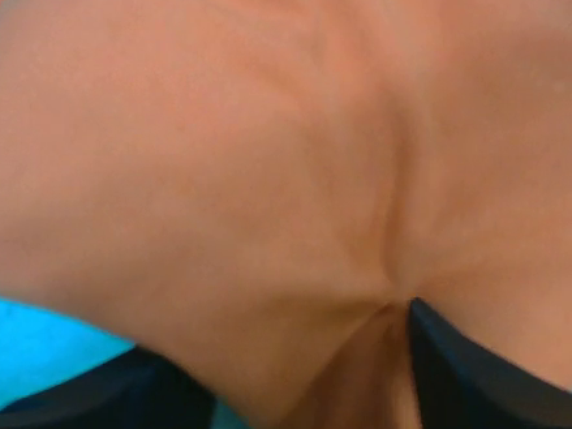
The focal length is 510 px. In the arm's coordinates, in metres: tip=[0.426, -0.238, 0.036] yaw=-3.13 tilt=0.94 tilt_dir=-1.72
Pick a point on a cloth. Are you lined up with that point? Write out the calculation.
Cloth: at (284, 81)
Where the gripper would land if lowered vertically: (313, 309)
Error right in the image ≈ -0.011 m
Error up in the image ≈ 0.059 m
Image right, in the arm's axes = (cos(yaw), sin(yaw)) = (cos(-3.13), sin(-3.13)) = (-1.000, -0.012)
Image up, in the arm's axes = (-sin(yaw), cos(yaw)) = (0.012, -1.000)
Move = error right · image right + error up · image up = -0.011 · (-1.000, -0.012) + 0.059 · (0.012, -1.000) = (0.012, -0.059) m
New position = tip + move = (0.426, -0.238) + (0.012, -0.059) = (0.438, -0.297) m
Distance to move = √(0.012² + (-0.059)²) = 0.060 m
Lined up (within 0.02 m)? 0.060 ≥ 0.02, so no
